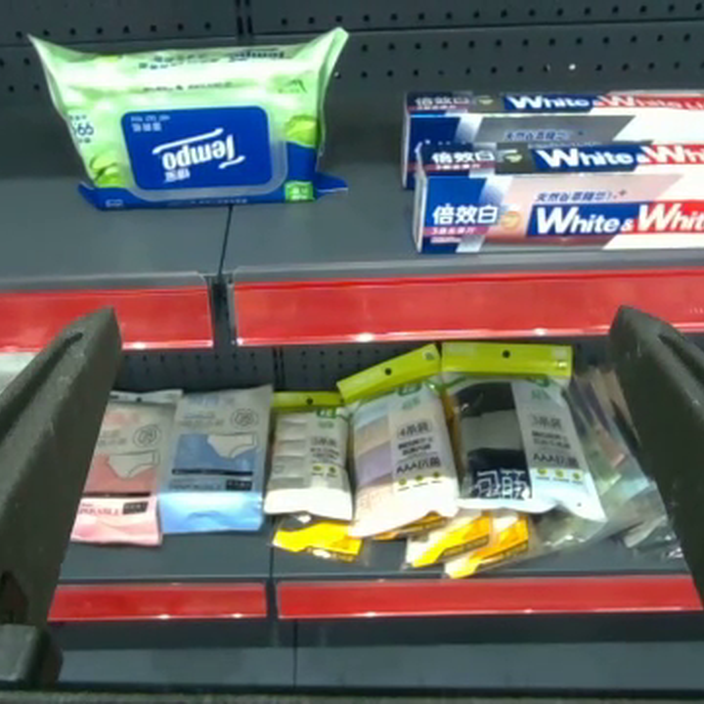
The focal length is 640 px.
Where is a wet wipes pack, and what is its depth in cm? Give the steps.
Position in the image: (198, 120)
Edge pixels: (67, 123), (323, 116)
Apparent size = √((323 − 67)² + (123 − 116)²) = 256 px
True size ≈ 16.4 cm
Depth = focal length × true size ÷ apparent size = 640 × 16.4 ÷ 256 = 41.0 cm
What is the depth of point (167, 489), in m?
0.725
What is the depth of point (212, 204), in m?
0.454
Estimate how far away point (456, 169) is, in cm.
36.4
